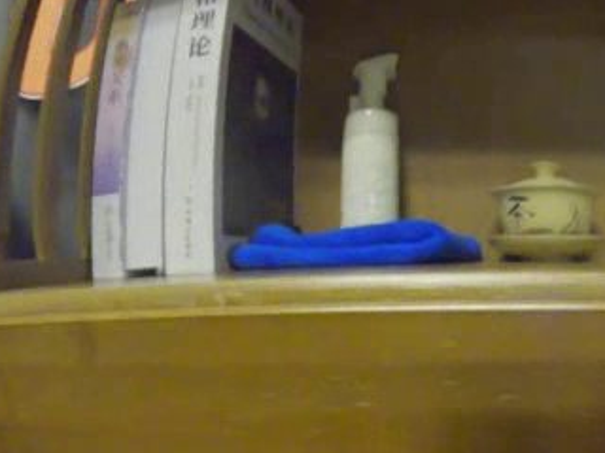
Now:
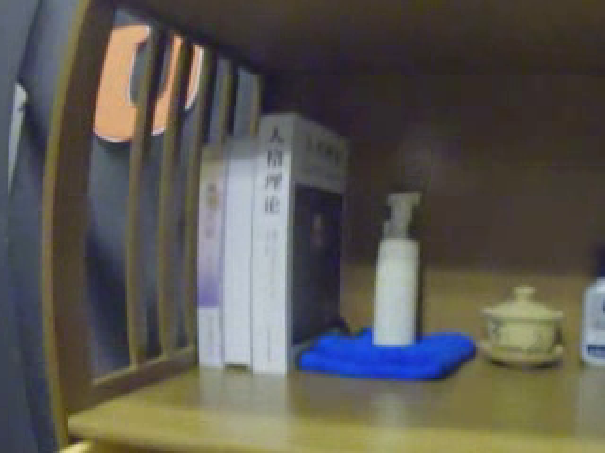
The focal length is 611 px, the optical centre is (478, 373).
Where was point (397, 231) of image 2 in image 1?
[369, 103]
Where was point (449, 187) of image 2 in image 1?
[433, 65]
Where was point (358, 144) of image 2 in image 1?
[316, 24]
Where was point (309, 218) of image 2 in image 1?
[249, 78]
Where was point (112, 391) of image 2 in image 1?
out of view
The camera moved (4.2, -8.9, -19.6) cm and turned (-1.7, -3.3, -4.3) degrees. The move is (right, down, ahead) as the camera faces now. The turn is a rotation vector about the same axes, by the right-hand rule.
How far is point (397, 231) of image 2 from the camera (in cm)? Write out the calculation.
Match in image 1: (369, 103)
Lens distortion: too large to triangulate
Estimated depth ≈ 62.9 cm
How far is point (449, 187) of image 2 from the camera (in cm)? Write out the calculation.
Match in image 1: (433, 65)
Lens distortion: too large to triangulate
Estimated depth ≈ 64.6 cm
